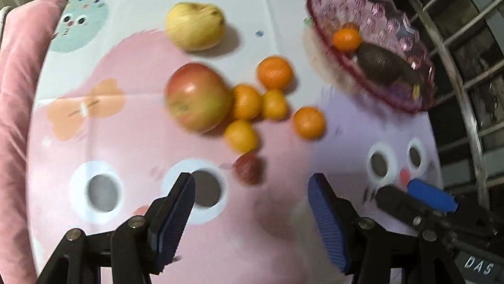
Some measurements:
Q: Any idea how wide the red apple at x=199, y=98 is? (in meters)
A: My estimate is 0.066m.
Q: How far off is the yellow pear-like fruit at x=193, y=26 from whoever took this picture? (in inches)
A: Maybe 9.3in.
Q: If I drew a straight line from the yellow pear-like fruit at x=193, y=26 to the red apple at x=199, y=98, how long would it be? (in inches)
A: roughly 3.6in
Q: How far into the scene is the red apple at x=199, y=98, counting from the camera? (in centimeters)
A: Estimated at 20.5cm.
